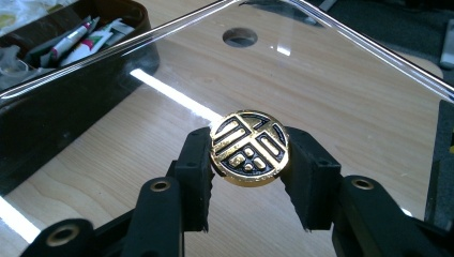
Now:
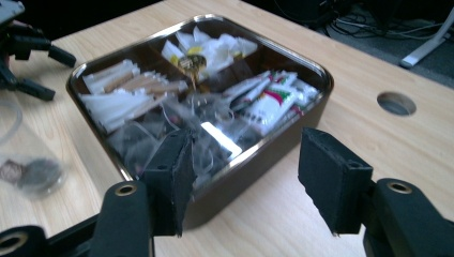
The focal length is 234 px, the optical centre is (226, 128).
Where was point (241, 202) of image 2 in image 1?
[59, 161]
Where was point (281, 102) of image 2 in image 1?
[91, 46]
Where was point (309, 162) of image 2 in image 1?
on the gripper
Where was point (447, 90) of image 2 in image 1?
[286, 19]
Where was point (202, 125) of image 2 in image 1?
out of view
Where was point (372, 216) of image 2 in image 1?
on the gripper
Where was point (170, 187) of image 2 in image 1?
on the gripper
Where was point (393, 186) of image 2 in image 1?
on the gripper
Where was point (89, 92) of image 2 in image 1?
out of view
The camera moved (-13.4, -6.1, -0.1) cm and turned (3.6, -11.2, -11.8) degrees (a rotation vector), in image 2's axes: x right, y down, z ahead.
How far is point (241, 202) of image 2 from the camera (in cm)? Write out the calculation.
Match in image 1: (59, 161)
Lens distortion: small
With the camera's turn undone = (59, 161) rotated by (-3.6, 11.2, 11.8) degrees = (115, 145)
Parallax in x = 115 - 241 = -126 px
Pixels from centre = 115 - 226 = -111 px
Depth = (focal length × move right - pixels from centre × move ahead) / parallax = (234 × (-13.4) - (-111) × (-0.1)) / (-126) = (-3135.6 - 11.1) / (-126) = -3146.7 / (-126) = 25.0 cm
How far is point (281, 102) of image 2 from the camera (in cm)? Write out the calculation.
Match in image 1: (91, 46)
Lens distortion: small
With the camera's turn undone = (91, 46) rotated by (-3.6, 11.2, 11.8) degrees = (164, 49)
Parallax in x = 164 - 281 = -117 px
Pixels from centre = 164 - 226 = -62 px
Depth = (focal length × move right - pixels from centre × move ahead) / parallax = (234 × (-13.4) - (-62) × (-0.1)) / (-117) = (-3135.6 - 6.2) / (-117) = -3141.8 / (-117) = 26.9 cm
